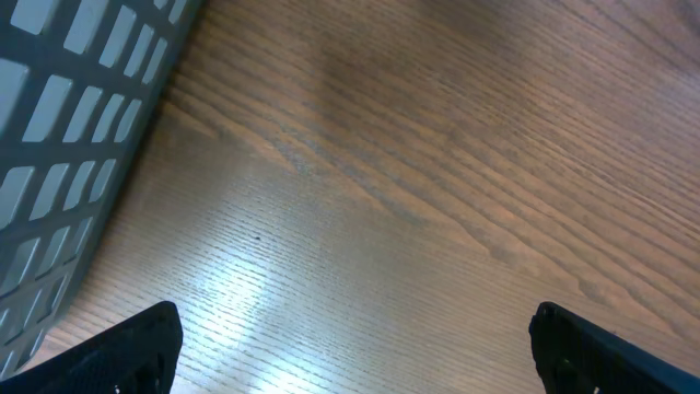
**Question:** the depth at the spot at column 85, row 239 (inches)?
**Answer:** 8.3

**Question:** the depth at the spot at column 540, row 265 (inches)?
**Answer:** 11.0

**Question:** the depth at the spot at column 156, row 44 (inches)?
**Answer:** 7.3

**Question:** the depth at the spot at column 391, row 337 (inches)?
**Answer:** 10.8

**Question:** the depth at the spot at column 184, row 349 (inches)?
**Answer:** 10.4

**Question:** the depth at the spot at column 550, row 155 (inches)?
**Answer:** 10.7

